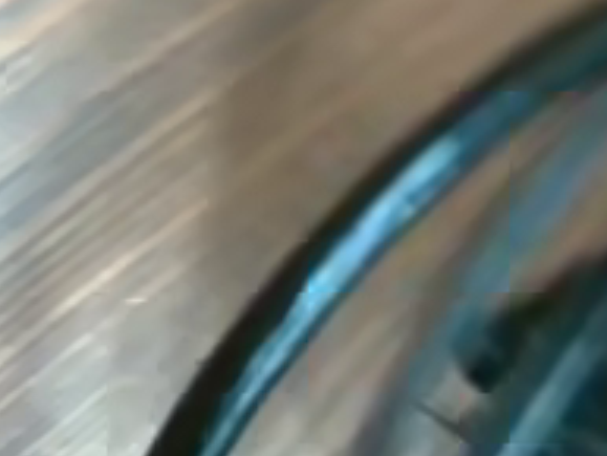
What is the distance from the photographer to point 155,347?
254 millimetres

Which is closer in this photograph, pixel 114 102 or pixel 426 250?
pixel 114 102

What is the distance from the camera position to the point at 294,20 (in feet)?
0.89

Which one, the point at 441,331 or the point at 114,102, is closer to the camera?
the point at 114,102

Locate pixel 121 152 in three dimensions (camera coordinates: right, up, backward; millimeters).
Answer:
(-45, 19, -248)

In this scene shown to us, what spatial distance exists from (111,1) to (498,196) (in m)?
0.12

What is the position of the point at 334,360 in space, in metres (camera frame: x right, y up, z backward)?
(0.007, -0.035, -0.278)

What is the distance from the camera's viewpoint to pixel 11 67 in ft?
0.77

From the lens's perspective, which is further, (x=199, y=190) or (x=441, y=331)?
(x=441, y=331)

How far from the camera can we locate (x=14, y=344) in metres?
0.24

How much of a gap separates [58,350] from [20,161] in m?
0.05

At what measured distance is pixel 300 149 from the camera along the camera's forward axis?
0.891ft

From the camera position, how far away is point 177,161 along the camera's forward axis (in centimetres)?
25.6

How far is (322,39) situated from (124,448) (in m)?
0.12

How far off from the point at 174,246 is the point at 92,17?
0.06m

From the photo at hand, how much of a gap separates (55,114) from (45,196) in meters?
0.02

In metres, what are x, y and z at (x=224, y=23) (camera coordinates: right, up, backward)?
(-0.021, 0.052, -0.261)

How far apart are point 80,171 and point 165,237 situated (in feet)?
0.09

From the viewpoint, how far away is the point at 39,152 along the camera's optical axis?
0.24m

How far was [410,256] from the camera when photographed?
0.29 meters

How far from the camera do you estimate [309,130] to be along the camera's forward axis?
273mm
